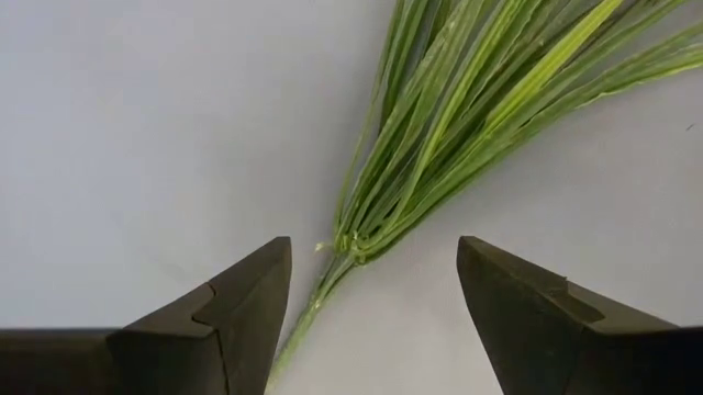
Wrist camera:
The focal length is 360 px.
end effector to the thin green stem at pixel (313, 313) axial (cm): 2.7
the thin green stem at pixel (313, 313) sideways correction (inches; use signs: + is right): -1.0
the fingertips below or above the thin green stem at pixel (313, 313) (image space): above
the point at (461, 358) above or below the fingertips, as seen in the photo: below
